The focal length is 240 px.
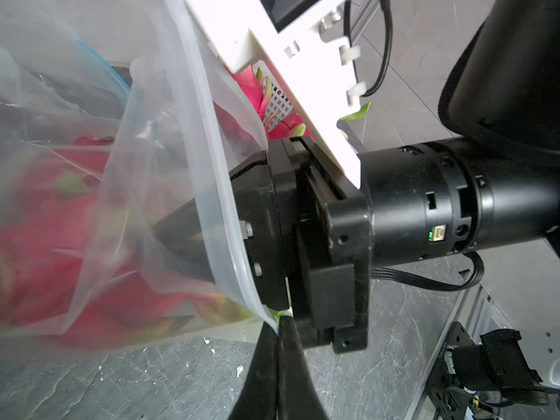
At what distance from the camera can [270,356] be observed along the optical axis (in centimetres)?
7.5

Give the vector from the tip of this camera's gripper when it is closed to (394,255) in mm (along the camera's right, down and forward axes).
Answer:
(51, -28, 7)

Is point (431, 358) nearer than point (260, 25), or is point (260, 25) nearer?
point (260, 25)

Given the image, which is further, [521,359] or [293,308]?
[521,359]

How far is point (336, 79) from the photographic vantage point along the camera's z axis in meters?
0.10

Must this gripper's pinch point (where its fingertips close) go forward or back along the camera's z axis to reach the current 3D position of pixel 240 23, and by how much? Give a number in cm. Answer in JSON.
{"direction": "back", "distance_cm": 2.6}

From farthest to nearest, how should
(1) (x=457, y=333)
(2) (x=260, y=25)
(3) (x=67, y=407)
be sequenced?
(1) (x=457, y=333) > (3) (x=67, y=407) > (2) (x=260, y=25)

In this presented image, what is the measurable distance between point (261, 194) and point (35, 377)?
284 millimetres

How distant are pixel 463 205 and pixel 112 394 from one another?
0.32 m

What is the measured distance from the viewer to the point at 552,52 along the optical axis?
6.6cm

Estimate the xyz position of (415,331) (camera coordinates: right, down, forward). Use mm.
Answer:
(264, 221, 468)

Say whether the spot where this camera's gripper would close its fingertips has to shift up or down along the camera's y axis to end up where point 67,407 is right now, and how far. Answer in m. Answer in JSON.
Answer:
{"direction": "down", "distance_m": 0.118}

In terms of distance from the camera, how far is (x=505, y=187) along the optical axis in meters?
0.10

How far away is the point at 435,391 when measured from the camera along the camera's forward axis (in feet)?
1.34

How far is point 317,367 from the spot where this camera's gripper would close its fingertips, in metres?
0.30

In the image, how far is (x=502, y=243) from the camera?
0.11 m

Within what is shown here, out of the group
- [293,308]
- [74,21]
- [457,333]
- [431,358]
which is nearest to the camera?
[293,308]

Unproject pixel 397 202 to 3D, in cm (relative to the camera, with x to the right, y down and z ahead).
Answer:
(4.9, -0.3, 9.8)

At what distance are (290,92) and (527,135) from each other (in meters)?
0.08

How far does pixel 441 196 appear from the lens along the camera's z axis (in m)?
0.10

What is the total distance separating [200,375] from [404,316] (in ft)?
1.28

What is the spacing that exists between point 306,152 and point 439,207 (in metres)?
0.06

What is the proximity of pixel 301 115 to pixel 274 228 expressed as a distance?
0.04 m

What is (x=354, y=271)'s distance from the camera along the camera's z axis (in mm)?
76

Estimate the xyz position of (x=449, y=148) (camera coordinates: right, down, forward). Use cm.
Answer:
(7.6, -2.6, 10.5)

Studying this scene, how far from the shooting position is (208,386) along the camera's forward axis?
26.9 cm

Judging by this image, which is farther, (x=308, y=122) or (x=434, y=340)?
(x=434, y=340)
